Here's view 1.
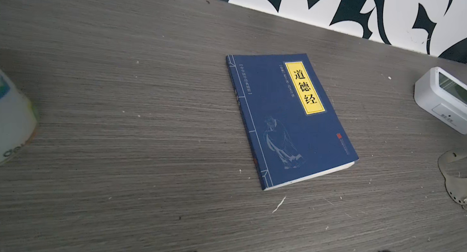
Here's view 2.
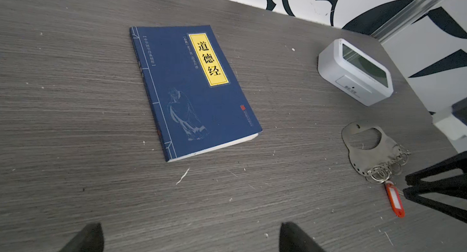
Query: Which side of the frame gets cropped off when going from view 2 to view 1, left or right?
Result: right
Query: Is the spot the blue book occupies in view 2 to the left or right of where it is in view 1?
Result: left
